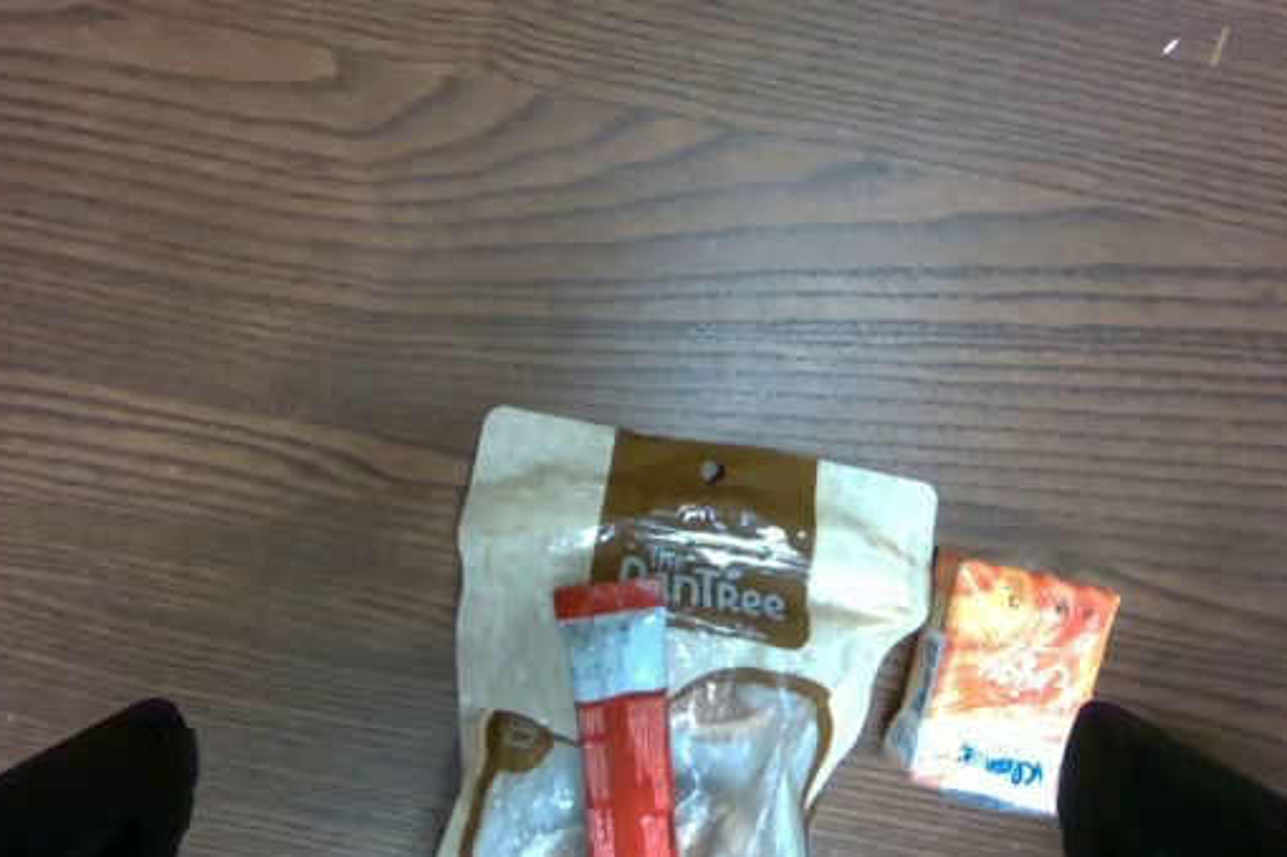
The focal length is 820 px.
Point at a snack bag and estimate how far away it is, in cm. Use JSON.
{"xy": [1015, 633], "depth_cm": 25.7}
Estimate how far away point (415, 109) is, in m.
0.267
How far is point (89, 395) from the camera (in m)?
0.272
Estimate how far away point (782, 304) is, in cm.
27.4
